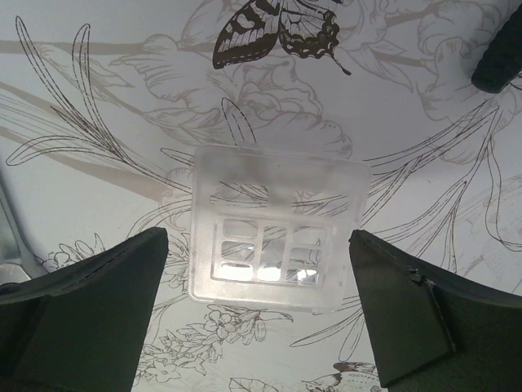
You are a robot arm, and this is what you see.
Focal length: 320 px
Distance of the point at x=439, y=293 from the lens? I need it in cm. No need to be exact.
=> Approximately 8 cm.
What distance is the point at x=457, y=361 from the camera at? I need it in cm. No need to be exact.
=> Depth: 7 cm.
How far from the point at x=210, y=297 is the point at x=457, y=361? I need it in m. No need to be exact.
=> Best guess: 0.15 m.
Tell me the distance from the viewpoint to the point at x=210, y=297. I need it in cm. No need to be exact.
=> Around 20 cm.
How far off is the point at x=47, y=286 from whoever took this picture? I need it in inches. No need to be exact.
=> 3 in, roughly.
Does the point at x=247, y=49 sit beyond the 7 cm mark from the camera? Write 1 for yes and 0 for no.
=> 1
